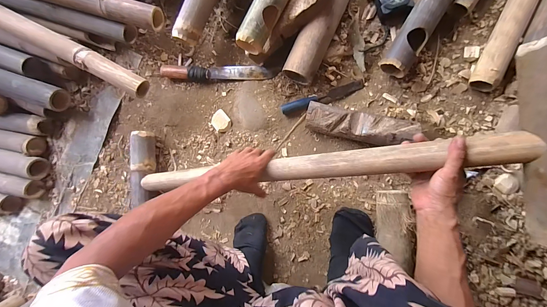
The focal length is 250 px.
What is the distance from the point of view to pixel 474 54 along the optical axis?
59.0 cm

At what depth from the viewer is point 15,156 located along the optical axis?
73.0cm

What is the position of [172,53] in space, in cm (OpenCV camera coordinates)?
(-30.2, -30.3, 75.5)

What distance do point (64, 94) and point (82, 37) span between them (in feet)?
0.578

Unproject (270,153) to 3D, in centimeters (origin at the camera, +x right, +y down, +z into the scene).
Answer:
(-0.7, 0.0, 53.3)

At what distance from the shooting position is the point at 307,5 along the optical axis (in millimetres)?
574

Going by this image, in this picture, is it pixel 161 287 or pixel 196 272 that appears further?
pixel 196 272

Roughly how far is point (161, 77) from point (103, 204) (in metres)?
0.423

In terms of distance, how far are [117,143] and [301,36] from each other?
2.037 ft

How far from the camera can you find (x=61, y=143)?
2.570 feet

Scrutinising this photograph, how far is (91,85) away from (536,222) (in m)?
1.076

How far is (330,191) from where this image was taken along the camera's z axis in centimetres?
65.1

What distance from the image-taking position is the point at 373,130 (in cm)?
59.0

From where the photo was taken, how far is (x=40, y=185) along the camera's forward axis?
76.5 centimetres

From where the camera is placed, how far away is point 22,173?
726 mm

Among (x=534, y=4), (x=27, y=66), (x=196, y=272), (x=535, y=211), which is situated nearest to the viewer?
(x=535, y=211)

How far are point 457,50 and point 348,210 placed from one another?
1.601ft

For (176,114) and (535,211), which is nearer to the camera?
(535,211)

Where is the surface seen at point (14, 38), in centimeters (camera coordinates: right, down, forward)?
(-67.5, -30.1, 66.7)

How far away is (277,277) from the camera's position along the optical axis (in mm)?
657

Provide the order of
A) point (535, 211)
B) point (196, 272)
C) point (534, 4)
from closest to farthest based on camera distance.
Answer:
point (535, 211)
point (196, 272)
point (534, 4)

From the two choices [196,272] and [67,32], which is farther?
[67,32]

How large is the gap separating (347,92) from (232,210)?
1.486ft
